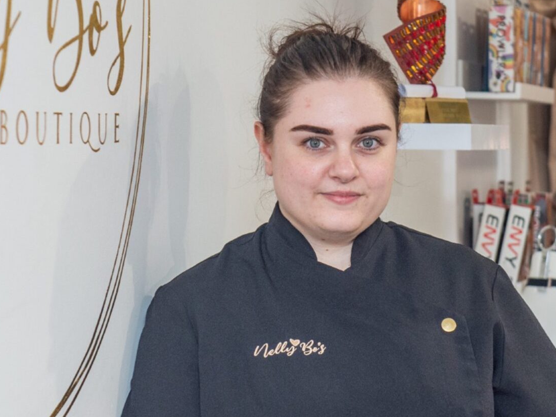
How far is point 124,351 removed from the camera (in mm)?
1623

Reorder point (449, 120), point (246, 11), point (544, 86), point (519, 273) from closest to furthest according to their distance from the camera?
point (246, 11) < point (449, 120) < point (519, 273) < point (544, 86)

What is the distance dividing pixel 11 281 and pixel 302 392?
0.40 metres

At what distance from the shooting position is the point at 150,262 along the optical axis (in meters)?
1.71

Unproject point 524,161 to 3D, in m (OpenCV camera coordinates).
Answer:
(0.97, -0.18, 4.92)

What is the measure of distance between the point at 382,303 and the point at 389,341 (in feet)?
0.19

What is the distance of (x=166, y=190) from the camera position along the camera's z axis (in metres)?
1.76

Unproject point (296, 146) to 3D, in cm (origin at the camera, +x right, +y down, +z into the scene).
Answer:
(2, -8, 161)

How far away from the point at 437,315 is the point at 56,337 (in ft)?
1.62

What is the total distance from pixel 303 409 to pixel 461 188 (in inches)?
88.9

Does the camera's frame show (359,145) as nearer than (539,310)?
Yes

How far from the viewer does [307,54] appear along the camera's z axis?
163cm

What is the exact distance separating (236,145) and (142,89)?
0.43 m

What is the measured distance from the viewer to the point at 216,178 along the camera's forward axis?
1965 mm

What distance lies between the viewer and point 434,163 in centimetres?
341

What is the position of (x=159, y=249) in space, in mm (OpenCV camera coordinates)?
(-161, 56, 1747)

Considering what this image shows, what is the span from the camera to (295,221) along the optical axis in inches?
64.7

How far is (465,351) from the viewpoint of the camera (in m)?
1.61

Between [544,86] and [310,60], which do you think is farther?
[544,86]

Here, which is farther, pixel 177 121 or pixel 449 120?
pixel 449 120

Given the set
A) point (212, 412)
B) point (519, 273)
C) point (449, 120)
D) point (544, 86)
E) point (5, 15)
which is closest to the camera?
point (5, 15)

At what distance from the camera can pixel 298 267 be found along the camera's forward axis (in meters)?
1.62

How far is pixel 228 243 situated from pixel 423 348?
11.7 inches
